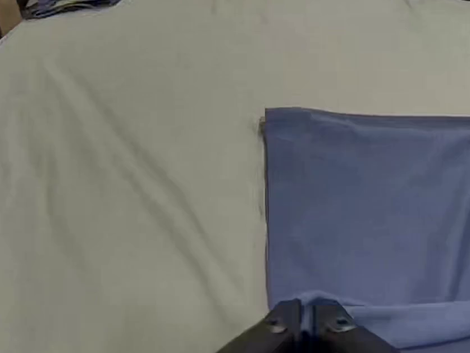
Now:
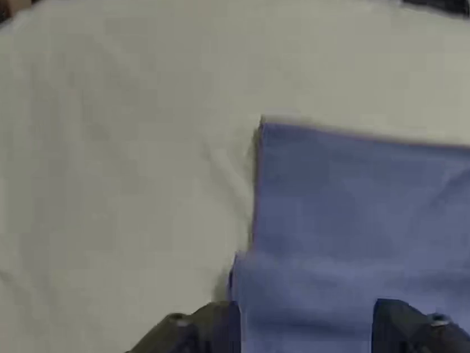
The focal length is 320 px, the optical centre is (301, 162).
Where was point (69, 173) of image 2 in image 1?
[45, 300]
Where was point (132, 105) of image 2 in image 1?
[103, 191]
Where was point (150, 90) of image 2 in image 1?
[123, 164]
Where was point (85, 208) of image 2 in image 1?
[71, 351]
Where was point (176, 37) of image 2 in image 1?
[153, 71]
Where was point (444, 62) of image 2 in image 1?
out of view
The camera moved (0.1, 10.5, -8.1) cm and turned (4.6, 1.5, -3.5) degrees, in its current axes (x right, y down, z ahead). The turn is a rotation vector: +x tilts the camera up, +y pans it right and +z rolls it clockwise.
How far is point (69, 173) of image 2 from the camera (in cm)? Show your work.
Match in image 1: (45, 300)
Lens distortion: too large to triangulate
Estimated depth ~ 25.9 cm
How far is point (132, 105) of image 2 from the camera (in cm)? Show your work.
Match in image 1: (103, 191)
Lens distortion: too large to triangulate
Estimated depth ~ 34.2 cm
